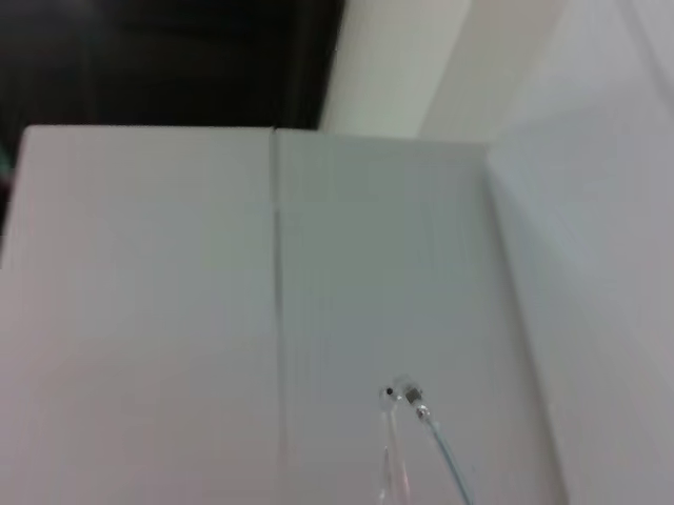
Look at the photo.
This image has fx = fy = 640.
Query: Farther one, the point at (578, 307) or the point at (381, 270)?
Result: The point at (381, 270).
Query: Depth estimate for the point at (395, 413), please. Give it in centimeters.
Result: 83.7 centimeters.
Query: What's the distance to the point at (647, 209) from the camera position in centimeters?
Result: 65.4 centimeters.
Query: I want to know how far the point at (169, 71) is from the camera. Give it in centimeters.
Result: 292.8 centimeters.
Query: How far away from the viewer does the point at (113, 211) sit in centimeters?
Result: 93.0 centimeters.
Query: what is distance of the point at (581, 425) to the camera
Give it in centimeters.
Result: 77.1 centimeters.
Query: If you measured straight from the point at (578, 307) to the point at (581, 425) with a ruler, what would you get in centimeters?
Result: 14.1 centimeters.
